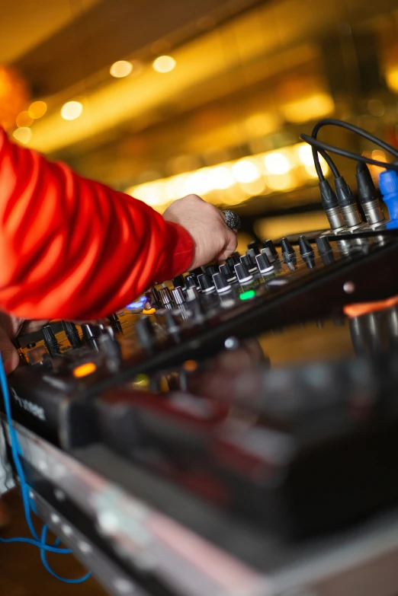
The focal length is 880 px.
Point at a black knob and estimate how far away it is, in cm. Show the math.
Location: (110, 351)
Edge pixels: (104, 333), (117, 369)
Size in the image = √((117 − 104)² + (369 − 333)²) = 38 px
True size ≈ 2.4 cm
Depth = focal length × true size ÷ size in the image = 880 × 2.4 ÷ 38 = 55.6 cm
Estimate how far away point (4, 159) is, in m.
0.595
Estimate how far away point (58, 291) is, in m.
0.621
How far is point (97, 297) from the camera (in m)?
0.641
